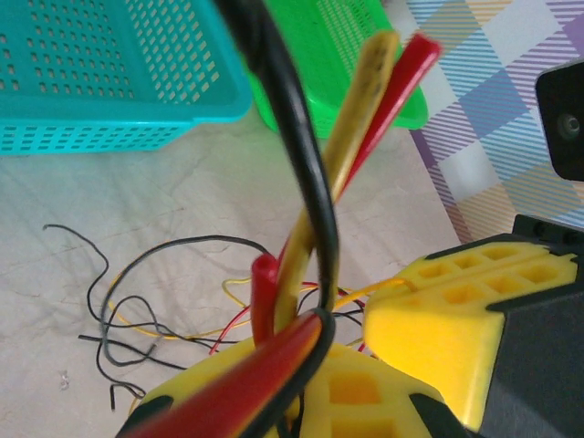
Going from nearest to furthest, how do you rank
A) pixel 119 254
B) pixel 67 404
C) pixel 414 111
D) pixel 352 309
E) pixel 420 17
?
1. pixel 67 404
2. pixel 119 254
3. pixel 352 309
4. pixel 414 111
5. pixel 420 17

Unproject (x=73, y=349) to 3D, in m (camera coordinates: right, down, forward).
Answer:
(-0.144, 0.087, 0.239)

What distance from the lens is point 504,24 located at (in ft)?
1.97

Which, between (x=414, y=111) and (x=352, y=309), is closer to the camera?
(x=352, y=309)

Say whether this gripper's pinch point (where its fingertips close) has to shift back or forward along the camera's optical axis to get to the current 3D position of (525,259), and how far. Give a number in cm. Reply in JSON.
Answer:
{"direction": "forward", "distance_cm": 2.2}

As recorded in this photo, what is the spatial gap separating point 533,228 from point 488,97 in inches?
23.15

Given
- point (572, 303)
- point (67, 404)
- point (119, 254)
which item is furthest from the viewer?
point (119, 254)

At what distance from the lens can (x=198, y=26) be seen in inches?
11.83

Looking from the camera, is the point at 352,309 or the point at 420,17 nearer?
the point at 352,309

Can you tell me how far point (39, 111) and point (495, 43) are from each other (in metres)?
0.70

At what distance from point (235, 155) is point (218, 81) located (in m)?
0.11

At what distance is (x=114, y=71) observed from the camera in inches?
13.27

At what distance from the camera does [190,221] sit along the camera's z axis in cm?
32.9

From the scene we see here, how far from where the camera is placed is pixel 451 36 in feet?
2.19

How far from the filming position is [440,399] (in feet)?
0.20

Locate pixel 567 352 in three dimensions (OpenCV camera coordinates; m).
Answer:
(0.073, 0.034, 0.092)

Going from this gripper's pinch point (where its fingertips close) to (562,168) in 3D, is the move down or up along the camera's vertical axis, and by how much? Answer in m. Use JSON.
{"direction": "up", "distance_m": 0.054}

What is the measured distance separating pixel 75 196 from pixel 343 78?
44.5 centimetres

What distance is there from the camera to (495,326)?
0.295 ft

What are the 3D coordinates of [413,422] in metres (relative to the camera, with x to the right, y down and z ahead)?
(0.020, 0.031, 0.055)

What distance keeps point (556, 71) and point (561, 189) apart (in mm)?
569

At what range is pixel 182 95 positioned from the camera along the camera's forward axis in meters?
0.32

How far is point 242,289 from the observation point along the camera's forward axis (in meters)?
0.33

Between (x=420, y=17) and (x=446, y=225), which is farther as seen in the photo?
(x=420, y=17)

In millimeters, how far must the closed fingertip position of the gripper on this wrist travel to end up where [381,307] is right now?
36

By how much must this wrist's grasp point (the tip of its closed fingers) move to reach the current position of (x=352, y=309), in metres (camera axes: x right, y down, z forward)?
(0.073, 0.065, 0.310)

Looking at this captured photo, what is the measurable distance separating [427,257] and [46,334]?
24.1 centimetres
